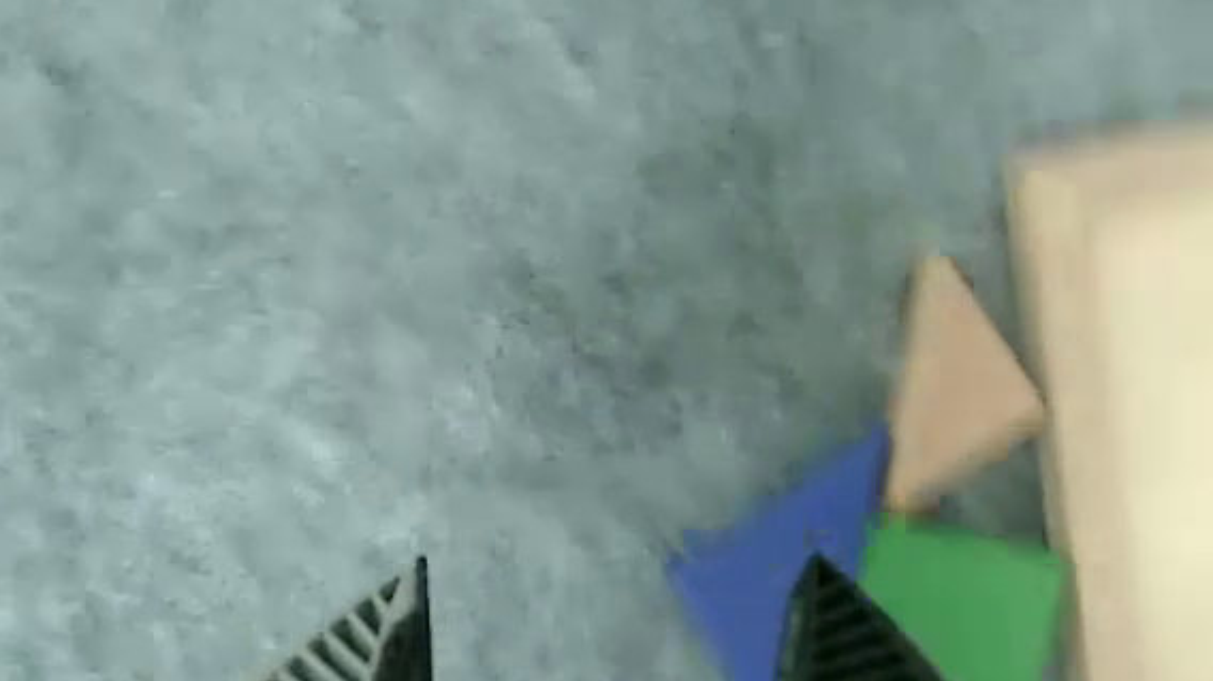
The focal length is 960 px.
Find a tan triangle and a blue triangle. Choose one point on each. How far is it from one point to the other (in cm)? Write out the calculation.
Tan triangle: at (964, 406), depth ~ 17.1 cm
Blue triangle: at (735, 577), depth ~ 17.4 cm
Offset in the image plane ~ 5.0 cm
Depth offset = 17.4 - 17.1 = 0.3 cm
Straight-line distance = sqrt(offset in the image plane**2 + depth offset**2) = sqrt(5.0**2 + 0.3**2) = 5.0 cm
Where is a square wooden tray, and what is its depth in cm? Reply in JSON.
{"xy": [1111, 216], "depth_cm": 17.0}
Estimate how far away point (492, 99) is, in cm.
17.6
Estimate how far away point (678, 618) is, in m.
0.184
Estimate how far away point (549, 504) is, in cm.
18.2
